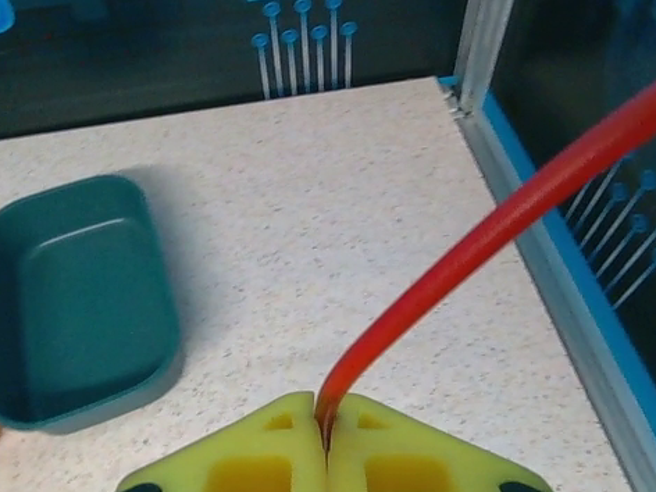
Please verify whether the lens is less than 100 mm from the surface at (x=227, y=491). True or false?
True.

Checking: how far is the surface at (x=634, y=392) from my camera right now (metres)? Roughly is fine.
It's roughly 0.50 m from the lens.

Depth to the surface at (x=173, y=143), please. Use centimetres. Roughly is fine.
Depth: 67 cm.

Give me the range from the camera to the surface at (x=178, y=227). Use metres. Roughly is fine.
0.60 m.

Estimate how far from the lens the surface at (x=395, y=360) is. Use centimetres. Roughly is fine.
Somewhere near 51 cm.

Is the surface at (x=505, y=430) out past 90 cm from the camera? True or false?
False.

